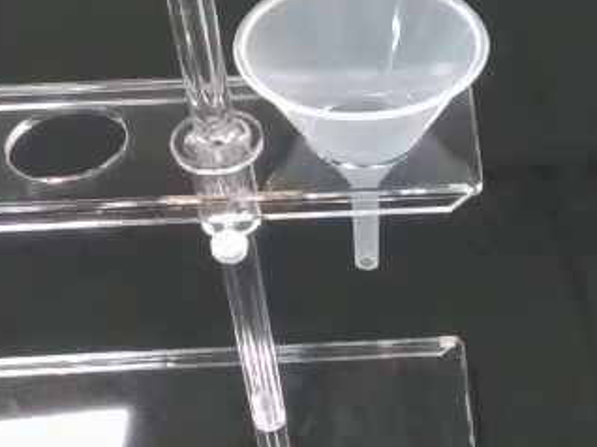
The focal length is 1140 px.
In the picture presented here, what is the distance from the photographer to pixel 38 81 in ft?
2.593

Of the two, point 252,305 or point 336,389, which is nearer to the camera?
point 252,305

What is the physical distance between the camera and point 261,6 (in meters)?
0.429

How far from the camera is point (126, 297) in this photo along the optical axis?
25.10 inches

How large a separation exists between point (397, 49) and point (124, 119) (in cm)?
10.9

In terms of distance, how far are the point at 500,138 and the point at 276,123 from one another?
30.2 cm

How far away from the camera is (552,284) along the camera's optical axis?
2.027 ft

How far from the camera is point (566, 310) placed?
60.3 centimetres

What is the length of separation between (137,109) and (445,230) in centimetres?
25.2

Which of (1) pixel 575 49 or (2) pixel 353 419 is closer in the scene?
(2) pixel 353 419

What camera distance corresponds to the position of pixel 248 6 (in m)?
0.838

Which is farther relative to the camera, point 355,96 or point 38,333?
point 38,333

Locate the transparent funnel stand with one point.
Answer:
[59,158]

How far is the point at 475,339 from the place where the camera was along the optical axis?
59.4cm

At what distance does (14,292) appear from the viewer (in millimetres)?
647

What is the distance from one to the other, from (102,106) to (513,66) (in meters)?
0.380

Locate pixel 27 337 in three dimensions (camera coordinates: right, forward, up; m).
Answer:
(-0.143, 0.622, -0.061)

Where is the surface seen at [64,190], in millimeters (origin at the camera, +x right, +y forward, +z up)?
(-85, 427, 12)
